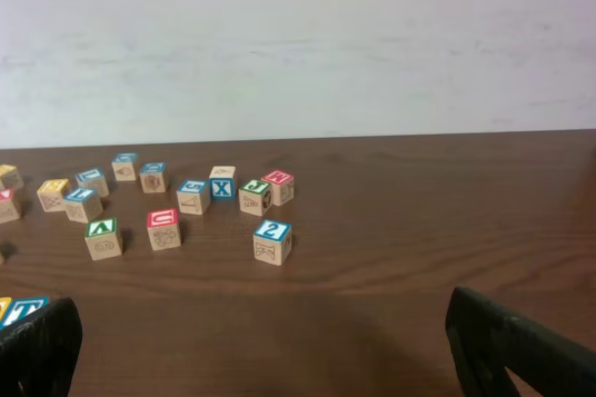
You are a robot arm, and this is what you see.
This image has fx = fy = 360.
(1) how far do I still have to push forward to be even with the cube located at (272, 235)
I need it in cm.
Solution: About 22.5 cm, forward only.
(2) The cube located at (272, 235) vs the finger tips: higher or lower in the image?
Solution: In the image, the cube located at (272, 235) appears higher than the finger tips.
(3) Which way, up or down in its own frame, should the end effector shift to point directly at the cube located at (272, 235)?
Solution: It's down.
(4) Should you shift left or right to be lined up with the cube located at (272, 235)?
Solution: Right, as far as I can tell.
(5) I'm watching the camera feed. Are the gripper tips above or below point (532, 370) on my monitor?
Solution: In the shot, the gripper tips are above point (532, 370).
